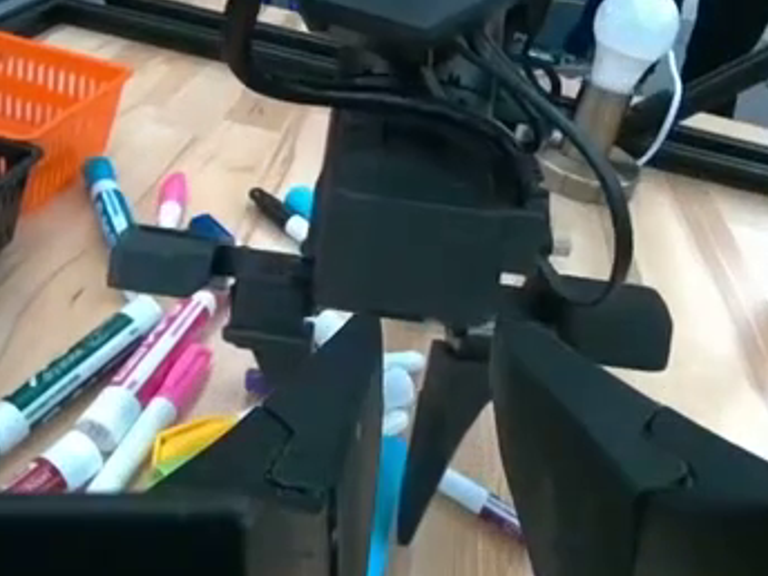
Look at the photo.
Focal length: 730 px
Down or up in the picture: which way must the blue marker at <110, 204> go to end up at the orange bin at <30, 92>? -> up
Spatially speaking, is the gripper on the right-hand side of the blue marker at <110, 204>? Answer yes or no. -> yes
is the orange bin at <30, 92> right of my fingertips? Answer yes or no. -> no
